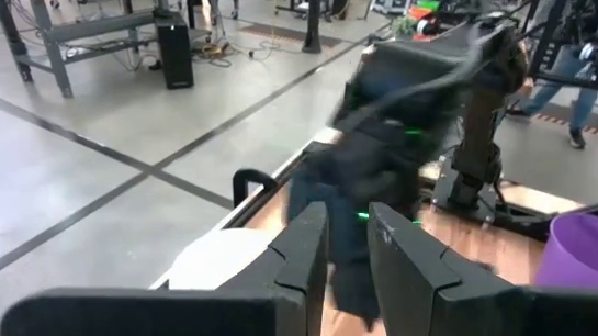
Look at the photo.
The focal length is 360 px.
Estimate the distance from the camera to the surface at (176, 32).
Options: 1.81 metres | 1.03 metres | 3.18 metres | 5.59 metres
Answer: 3.18 metres
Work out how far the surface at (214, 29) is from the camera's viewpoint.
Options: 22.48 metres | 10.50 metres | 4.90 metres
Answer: 4.90 metres
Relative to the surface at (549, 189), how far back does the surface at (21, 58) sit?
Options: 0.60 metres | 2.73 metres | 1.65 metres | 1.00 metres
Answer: 1.00 metres
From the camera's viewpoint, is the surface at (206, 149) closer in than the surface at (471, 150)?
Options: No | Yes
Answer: No
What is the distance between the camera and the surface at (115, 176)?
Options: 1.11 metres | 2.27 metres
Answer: 2.27 metres
